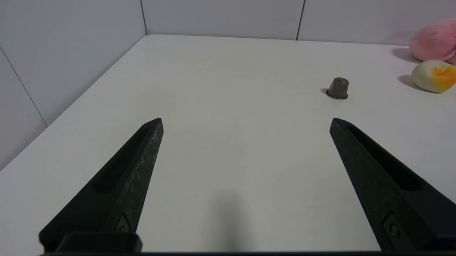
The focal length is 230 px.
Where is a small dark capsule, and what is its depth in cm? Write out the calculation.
Pixel: (337, 89)
Edge pixels: (335, 99), (338, 77)
Apparent span = sqrt((338 - 335)^2 + (99 - 77)^2) = 22 px
Actual span: about 3.7 cm
Distance from the camera = focal length * actual span / apparent span = 230 * 3.7 / 22 = 38.7 cm
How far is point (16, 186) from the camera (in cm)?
24.8
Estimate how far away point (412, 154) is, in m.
0.292
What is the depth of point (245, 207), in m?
0.235
